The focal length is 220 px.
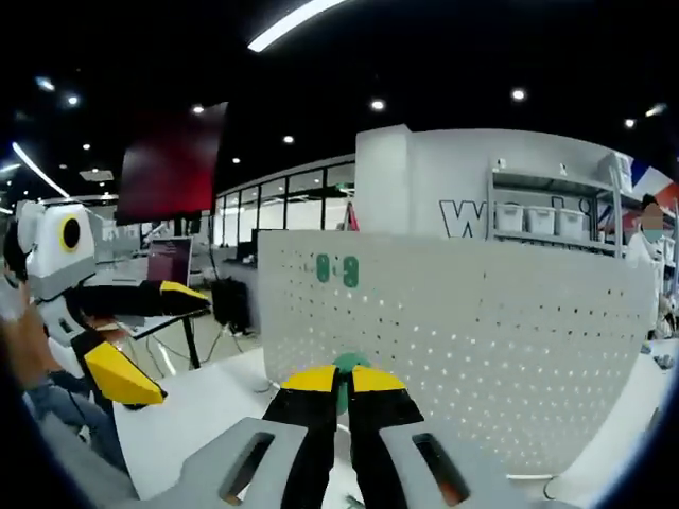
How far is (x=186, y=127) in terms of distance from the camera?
1.603 feet

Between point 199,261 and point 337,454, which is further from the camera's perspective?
point 199,261

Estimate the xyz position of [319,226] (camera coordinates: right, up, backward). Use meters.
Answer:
(-0.425, 0.666, -4.082)

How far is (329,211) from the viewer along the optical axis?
393.7cm

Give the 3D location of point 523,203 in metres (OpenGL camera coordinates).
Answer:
(1.996, 0.660, -1.822)

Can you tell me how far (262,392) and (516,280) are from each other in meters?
0.54

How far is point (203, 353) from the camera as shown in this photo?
176.0cm

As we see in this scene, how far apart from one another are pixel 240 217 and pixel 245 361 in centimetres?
597.3

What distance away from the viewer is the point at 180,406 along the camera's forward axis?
1.051 feet

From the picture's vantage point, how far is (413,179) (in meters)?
2.52

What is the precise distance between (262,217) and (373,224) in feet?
11.42

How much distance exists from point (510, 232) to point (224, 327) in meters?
3.18

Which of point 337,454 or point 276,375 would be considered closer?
point 337,454

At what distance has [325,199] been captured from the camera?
13.063ft

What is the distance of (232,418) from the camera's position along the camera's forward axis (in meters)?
0.34

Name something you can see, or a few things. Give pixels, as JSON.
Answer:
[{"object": "small green hook", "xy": [349, 366]}]

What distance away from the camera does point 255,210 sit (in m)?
5.31

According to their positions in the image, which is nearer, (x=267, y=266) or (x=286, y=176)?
(x=267, y=266)
